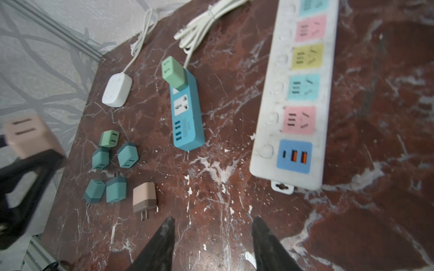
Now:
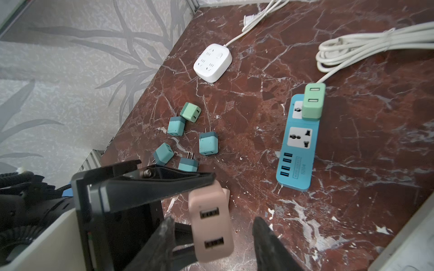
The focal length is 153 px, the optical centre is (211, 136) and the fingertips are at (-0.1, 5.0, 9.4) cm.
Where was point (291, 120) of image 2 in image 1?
[173, 96]
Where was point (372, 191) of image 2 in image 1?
[240, 114]
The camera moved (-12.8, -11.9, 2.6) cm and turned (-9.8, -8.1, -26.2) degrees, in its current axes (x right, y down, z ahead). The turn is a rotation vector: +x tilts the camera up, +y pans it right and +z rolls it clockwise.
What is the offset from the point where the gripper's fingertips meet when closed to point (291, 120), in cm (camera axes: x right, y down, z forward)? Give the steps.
Same point in image 1: (173, 96)
Lens distortion: small
Corrected for the turn = (173, 96) rotated by (9.8, 8.1, 26.2) degrees = (221, 59)
Shift in x = 221 - 291 = -70 px
Pixels from centre = 221 - 211 = 10 px
Depth = (focal length * move right - pixels from centre * move ahead) / shift = (153 * (-12.8) - 10 * 2.6) / (-70) = (-1958.4 - 26) / (-70) = -1984.4 / (-70) = 28.3 cm
Right of the camera ~ 14.9 cm
Down from the camera ~ -2.8 cm
Offset = (right, down, depth) - fingertips = (14.9, -2.8, 28.3) - (-0.1, 5.0, 9.4) = (15.0, -7.8, 18.9) cm
Between the fingers? no
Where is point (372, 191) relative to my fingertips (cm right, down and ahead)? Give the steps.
Same point in image 1: (240, 114)
Lens distortion: small
Corrected for the turn = (240, 114) rotated by (9.8, 8.1, 26.2) degrees = (277, 107)
Shift in x = 277 - 372 = -95 px
Pixels from centre = 277 - 211 = 66 px
Depth = (focal length * move right - pixels from centre * move ahead) / shift = (153 * (-12.8) - 66 * 2.6) / (-95) = (-1958.4 - 171.6) / (-95) = -2130 / (-95) = 22.4 cm
Right of the camera ~ 23.7 cm
Down from the camera ~ 7.6 cm
Offset = (right, down, depth) - fingertips = (23.7, 7.6, 22.4) - (-0.1, 5.0, 9.4) = (23.8, 2.6, 13.0) cm
Between the fingers? no
